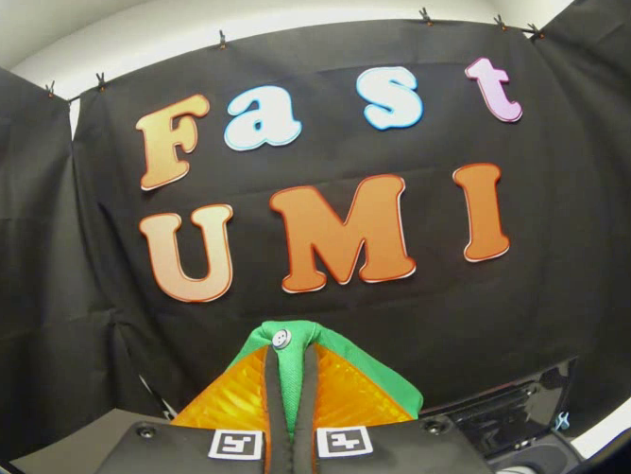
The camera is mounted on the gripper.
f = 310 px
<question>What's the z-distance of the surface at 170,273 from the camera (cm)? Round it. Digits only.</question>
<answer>95</answer>
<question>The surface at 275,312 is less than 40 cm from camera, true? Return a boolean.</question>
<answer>false</answer>
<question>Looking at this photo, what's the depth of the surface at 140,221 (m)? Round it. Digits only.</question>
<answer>0.96</answer>
